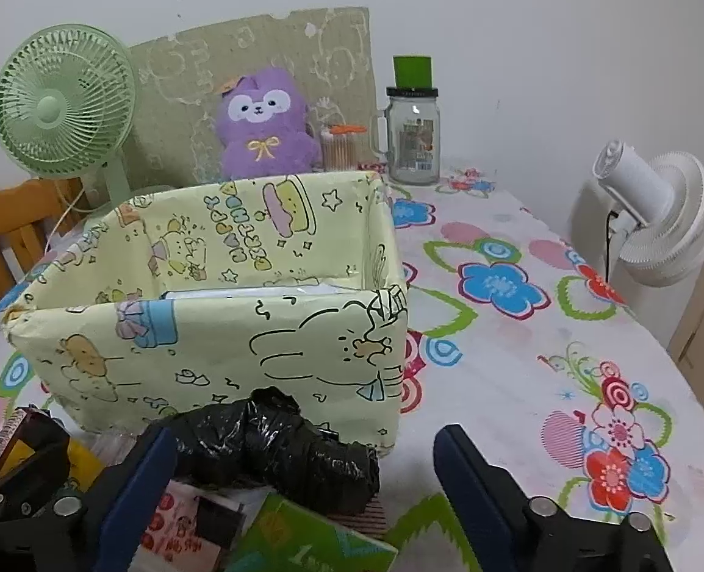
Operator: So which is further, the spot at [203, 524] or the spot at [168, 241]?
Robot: That would be the spot at [168, 241].
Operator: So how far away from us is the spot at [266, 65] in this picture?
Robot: It's 522 mm away.
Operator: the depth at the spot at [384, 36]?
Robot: Somewhere near 516 mm.
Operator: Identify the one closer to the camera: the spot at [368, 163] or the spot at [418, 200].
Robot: That would be the spot at [418, 200].
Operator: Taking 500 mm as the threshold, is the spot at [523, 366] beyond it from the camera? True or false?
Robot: false
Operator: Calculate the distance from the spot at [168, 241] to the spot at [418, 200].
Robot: Roughly 309 mm.
